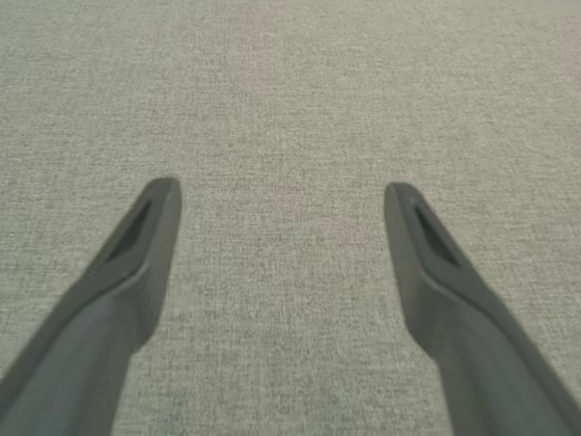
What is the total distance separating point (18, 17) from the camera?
0.928ft

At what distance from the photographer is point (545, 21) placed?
319mm

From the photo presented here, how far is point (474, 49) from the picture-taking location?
11.27 inches

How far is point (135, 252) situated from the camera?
83 mm

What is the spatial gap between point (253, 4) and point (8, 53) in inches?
5.70

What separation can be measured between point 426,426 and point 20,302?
13.6 cm

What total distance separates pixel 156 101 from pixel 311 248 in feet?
0.35

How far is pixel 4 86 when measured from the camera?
9.36 inches

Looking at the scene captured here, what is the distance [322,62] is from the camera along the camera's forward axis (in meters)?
0.27

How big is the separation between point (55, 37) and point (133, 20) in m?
0.04

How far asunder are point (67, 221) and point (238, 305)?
0.07 m

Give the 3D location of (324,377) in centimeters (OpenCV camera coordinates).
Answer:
(1.0, 4.9, 16.4)

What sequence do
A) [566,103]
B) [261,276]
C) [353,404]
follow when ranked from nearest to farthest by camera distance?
[353,404], [261,276], [566,103]

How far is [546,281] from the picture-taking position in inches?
7.44

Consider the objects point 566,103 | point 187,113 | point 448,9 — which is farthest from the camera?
point 448,9

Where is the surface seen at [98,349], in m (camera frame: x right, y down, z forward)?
(-0.027, 0.019, 0.073)

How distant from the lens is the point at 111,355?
0.247 feet

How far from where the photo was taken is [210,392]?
0.518 ft

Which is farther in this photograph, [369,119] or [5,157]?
[369,119]

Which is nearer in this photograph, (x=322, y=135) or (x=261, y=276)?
(x=261, y=276)

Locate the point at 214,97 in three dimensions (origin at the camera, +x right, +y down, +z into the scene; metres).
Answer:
(-0.037, -0.059, 0.240)

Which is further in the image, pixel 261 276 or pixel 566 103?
pixel 566 103

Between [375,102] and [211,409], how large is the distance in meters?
0.16
